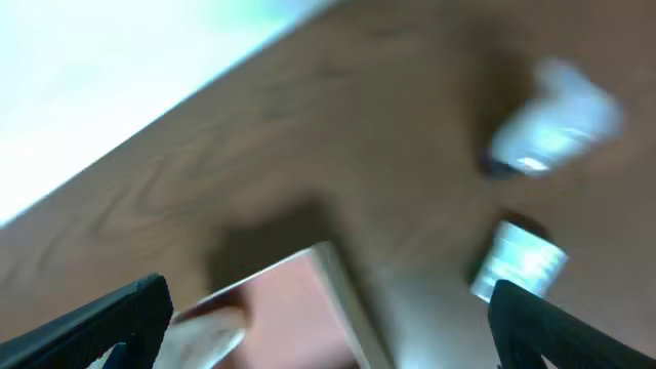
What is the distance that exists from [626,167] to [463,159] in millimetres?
162

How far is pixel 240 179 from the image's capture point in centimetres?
45.7

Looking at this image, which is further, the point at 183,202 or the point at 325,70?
the point at 183,202

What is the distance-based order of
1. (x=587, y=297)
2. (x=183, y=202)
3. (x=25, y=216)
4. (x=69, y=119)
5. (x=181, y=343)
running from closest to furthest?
(x=181, y=343) → (x=587, y=297) → (x=69, y=119) → (x=183, y=202) → (x=25, y=216)

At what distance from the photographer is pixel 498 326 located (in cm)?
9.0

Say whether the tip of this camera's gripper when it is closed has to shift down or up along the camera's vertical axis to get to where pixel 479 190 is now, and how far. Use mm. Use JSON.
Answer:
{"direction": "up", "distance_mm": 27}

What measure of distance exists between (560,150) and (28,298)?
744 millimetres

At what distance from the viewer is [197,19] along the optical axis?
0.357 metres

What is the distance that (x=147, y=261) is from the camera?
18.99 inches

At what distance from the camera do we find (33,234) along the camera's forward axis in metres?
0.537

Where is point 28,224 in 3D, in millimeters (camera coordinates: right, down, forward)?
(-487, 69, 541)

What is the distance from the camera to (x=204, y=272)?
459mm

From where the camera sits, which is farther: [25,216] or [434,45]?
[25,216]

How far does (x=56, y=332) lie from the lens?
0.200 ft

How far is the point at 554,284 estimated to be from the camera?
0.357 meters

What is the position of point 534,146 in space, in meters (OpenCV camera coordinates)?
(0.170, -0.030, 0.268)

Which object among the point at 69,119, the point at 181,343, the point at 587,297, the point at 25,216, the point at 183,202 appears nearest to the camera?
the point at 181,343

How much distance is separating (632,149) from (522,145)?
0.571 feet

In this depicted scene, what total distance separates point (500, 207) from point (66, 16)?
465 mm

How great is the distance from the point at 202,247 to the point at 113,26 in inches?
11.17

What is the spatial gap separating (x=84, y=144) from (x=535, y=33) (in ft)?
1.964

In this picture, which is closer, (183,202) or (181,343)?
(181,343)

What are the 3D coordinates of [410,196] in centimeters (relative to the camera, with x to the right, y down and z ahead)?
(10.3, 1.6, 40.1)

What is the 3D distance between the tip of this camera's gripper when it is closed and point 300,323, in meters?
0.357

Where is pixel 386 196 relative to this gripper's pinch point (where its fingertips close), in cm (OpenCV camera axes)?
(7.6, -1.9, 31.3)

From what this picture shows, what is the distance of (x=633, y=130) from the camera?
13.77 inches

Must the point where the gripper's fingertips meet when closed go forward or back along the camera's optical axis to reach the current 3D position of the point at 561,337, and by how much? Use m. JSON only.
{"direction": "back", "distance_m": 0.029}
